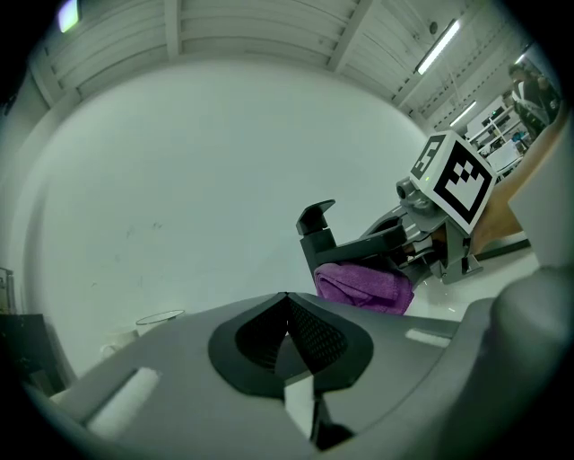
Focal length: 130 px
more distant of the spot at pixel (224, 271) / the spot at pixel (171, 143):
the spot at pixel (171, 143)
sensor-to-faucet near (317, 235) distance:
19.6 centimeters
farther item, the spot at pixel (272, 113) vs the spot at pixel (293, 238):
the spot at pixel (272, 113)
